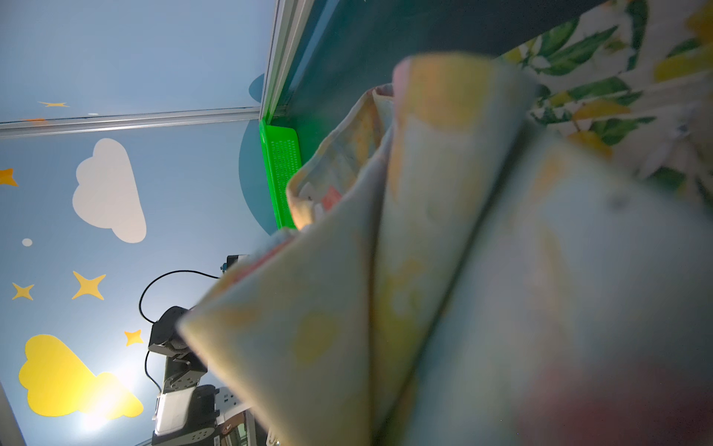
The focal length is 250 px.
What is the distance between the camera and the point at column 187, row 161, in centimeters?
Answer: The depth is 84.0 cm.
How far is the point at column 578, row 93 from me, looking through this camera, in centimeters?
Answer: It's about 11.9 cm away.
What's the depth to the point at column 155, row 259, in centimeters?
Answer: Maybe 83.6 cm.
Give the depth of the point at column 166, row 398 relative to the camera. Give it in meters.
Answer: 0.462 m, roughly.
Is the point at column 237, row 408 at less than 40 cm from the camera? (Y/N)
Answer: N
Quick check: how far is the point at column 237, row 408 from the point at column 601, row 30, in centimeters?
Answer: Somewhere around 83.4 cm.
